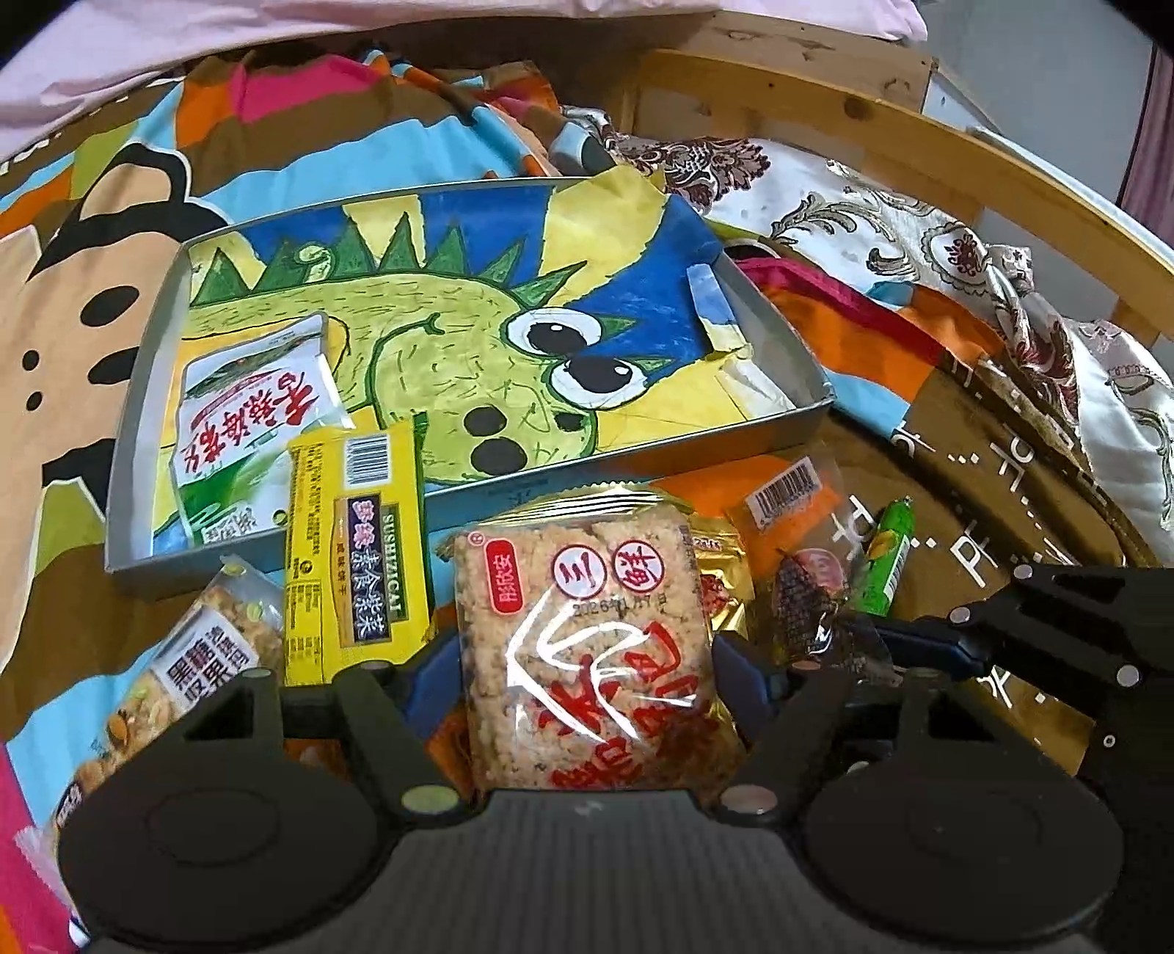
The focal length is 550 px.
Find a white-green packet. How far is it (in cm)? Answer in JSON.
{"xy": [250, 419], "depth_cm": 21.4}
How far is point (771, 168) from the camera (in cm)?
37.1
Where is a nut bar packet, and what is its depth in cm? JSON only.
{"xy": [191, 661], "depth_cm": 13.2}
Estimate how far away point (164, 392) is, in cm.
23.2
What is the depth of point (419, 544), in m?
0.17
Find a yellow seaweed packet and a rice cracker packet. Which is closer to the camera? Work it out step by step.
Yellow seaweed packet: pixel (360, 544), depth ≈ 16.7 cm
Rice cracker packet: pixel (588, 646), depth ≈ 13.7 cm
Compare the depths: 13.7 < 16.7
Closer: rice cracker packet
